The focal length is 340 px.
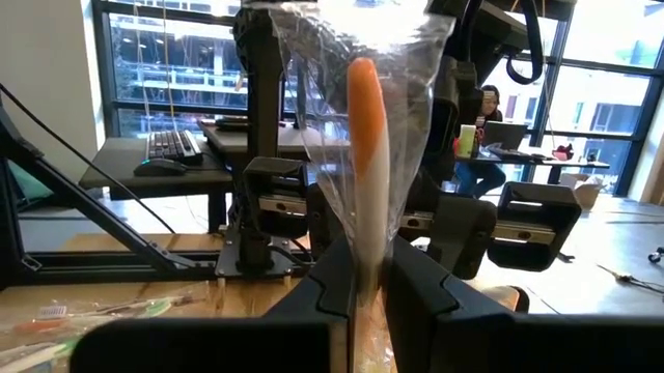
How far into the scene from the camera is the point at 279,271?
1.849ft

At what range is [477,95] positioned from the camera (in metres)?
0.215

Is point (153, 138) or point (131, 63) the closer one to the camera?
point (153, 138)

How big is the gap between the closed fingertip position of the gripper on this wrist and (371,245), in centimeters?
2.5

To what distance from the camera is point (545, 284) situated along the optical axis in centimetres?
231.6

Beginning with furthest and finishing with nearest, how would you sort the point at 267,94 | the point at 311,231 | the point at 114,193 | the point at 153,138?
the point at 153,138, the point at 114,193, the point at 267,94, the point at 311,231

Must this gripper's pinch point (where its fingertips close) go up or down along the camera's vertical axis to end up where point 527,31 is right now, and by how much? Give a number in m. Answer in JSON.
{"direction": "up", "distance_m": 0.121}

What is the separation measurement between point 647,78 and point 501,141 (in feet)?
9.718

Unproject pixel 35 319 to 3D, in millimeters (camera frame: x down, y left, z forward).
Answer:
(170, 385, 422)

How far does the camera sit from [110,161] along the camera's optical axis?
956 millimetres

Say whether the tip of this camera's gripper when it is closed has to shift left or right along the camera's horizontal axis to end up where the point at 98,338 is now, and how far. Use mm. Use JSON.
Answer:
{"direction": "left", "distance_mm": 35}

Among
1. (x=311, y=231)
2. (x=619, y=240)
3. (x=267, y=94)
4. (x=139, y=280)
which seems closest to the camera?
(x=311, y=231)

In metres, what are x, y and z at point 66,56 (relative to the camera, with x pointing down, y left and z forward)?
(-1.152, 2.410, 2.940)

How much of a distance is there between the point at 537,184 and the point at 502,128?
8.970ft

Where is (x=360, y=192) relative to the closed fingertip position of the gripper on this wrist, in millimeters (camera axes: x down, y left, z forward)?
(-17, 5, -28)

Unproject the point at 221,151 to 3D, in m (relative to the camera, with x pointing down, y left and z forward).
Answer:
(-0.103, 0.349, 0.999)

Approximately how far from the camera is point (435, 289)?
0.218 feet

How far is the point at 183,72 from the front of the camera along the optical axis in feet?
11.131

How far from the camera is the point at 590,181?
154.11 inches

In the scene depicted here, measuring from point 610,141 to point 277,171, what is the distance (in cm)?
538.0

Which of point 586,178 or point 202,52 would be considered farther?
point 586,178

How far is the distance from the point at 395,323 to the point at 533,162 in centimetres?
283.0

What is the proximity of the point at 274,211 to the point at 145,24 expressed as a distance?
387.2 centimetres

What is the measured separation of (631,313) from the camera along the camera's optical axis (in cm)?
204.8

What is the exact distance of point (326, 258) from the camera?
0.270ft

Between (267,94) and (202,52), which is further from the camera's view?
(202,52)

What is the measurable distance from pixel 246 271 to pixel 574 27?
449.3 cm
